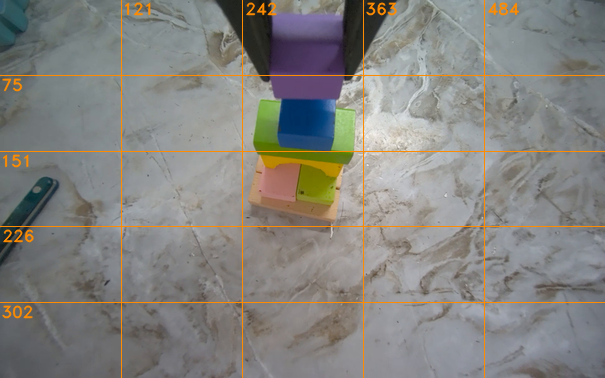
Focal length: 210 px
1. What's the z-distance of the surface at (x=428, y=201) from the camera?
~195mm.
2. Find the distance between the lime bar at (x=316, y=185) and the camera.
~164mm.
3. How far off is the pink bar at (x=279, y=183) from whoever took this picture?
~164mm.
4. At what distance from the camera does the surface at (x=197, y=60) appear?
~225mm.
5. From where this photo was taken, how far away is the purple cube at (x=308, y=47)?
~84mm.
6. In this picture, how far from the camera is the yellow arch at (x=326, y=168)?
~151mm.
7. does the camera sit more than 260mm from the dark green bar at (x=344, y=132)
No.
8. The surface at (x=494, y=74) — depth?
~232mm.
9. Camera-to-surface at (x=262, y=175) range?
~165mm.
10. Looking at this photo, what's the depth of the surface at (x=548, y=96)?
~227mm.
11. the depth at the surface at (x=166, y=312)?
~167mm.
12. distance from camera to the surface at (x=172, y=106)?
~211mm.
